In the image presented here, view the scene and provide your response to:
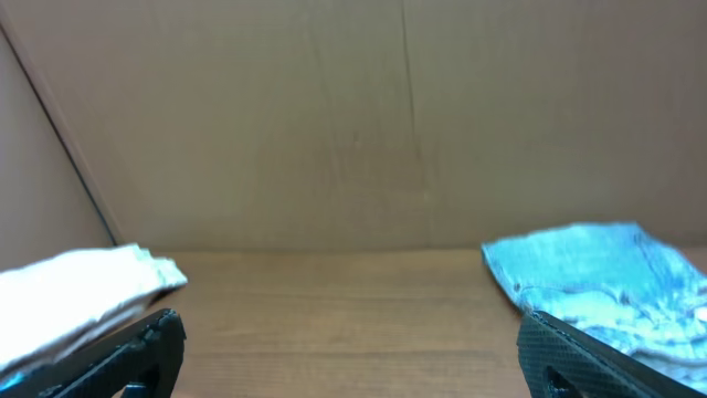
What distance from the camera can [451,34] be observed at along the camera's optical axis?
50.3 centimetres

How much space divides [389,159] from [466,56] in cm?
19.5

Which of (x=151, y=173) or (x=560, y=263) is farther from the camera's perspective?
(x=151, y=173)

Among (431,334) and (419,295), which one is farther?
(419,295)

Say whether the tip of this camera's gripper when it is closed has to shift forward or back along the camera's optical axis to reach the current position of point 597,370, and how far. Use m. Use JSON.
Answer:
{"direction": "back", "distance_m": 0.028}

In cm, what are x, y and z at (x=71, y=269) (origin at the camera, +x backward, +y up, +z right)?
(-66.1, -13.4, -52.0)

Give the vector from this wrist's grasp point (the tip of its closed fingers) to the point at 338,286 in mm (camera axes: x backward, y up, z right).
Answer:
(-483, -109, -19)

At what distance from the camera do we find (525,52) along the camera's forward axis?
485 mm

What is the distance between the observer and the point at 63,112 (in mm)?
810

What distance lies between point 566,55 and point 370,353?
457mm

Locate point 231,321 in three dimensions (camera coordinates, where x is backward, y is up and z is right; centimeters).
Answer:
(-53.6, -18.5, -17.8)

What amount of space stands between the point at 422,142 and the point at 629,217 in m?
0.32

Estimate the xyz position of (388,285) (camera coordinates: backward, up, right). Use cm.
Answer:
(-55.4, -13.6, 5.9)

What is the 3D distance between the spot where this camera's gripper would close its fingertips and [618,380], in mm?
57

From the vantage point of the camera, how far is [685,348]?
310 mm

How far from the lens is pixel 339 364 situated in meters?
0.41

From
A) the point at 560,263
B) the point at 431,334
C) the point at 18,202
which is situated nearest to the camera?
the point at 431,334

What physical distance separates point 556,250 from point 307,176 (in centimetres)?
42.0

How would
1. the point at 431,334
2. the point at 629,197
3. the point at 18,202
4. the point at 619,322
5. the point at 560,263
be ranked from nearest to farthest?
the point at 619,322
the point at 431,334
the point at 560,263
the point at 629,197
the point at 18,202

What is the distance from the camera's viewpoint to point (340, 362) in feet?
1.35

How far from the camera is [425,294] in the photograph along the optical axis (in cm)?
51.2

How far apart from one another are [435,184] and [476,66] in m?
0.19

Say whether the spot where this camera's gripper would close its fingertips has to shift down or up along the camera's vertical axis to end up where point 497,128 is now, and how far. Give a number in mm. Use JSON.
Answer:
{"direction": "up", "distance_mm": 138}

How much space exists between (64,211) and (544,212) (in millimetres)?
1067

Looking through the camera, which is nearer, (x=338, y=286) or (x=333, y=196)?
(x=338, y=286)

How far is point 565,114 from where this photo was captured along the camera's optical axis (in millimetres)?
501

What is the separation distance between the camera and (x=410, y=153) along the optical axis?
591 mm
